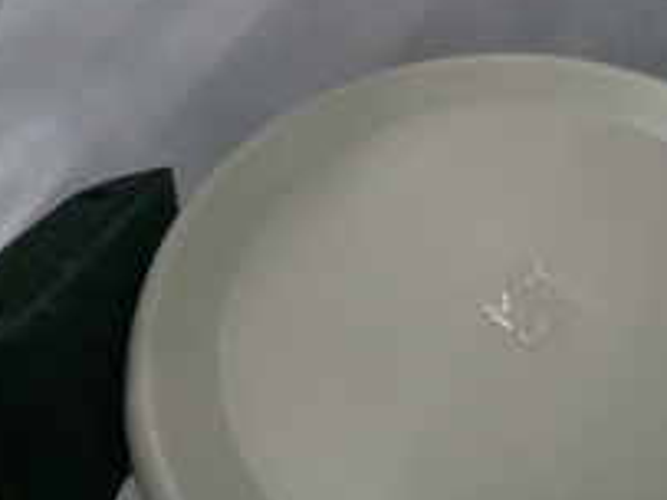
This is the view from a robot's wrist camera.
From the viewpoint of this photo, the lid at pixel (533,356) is 6.8 cm away.
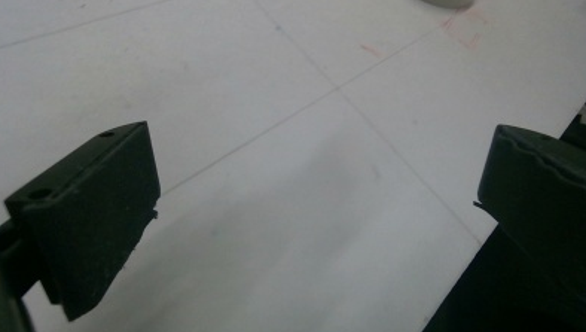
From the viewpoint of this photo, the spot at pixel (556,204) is 6.4 cm away.
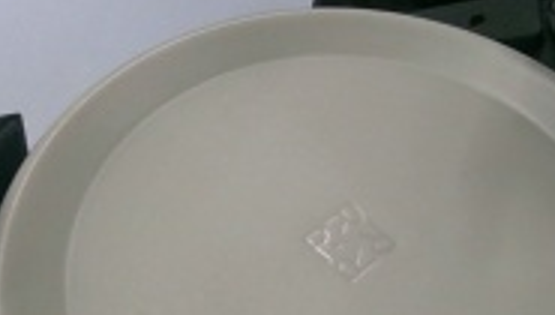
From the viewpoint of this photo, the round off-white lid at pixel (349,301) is 7.0 cm away.
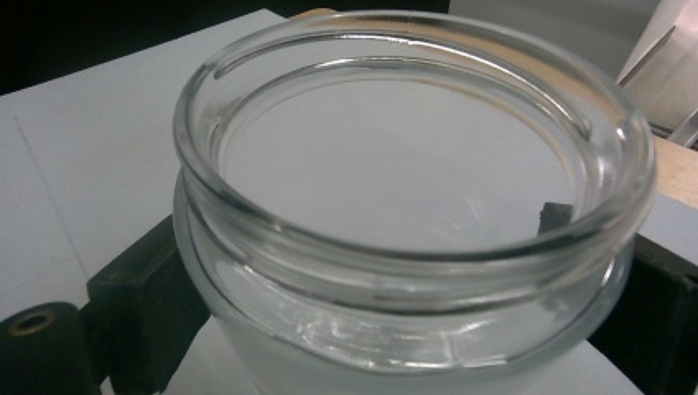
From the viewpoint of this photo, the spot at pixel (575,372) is 16.2 cm away.
